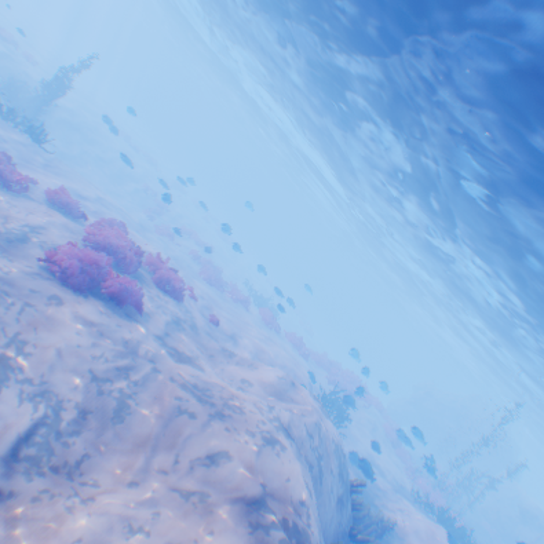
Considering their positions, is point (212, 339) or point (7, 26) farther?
point (7, 26)

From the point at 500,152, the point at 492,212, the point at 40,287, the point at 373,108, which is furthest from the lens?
the point at 373,108

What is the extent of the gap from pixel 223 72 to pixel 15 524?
5055cm

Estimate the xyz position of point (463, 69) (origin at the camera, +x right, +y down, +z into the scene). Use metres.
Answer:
(5.50, -5.81, 11.68)

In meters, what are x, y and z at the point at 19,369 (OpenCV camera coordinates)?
(-3.92, 1.48, 7.45)

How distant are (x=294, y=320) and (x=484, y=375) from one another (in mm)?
24362

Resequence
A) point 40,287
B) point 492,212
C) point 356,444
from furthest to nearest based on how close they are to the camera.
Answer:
point 356,444
point 492,212
point 40,287

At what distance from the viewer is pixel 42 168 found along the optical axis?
18.8 metres

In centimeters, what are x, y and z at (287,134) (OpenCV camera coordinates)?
(167, -1436, 4420)

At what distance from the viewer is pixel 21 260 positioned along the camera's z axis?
10.2 metres

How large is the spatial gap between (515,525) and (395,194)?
2695cm

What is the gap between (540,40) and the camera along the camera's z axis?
8.67 metres

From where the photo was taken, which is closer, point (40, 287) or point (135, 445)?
point (135, 445)

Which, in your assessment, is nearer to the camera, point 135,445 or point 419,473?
point 135,445

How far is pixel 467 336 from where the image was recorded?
143ft

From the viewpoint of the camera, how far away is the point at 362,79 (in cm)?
1801

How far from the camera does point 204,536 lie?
6274mm

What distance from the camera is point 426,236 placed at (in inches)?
1119

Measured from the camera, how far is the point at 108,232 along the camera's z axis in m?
13.2

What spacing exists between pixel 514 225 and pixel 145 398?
14728 millimetres

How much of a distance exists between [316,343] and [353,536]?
4077cm

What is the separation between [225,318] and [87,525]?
12515 mm

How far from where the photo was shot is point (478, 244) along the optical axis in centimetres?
2132
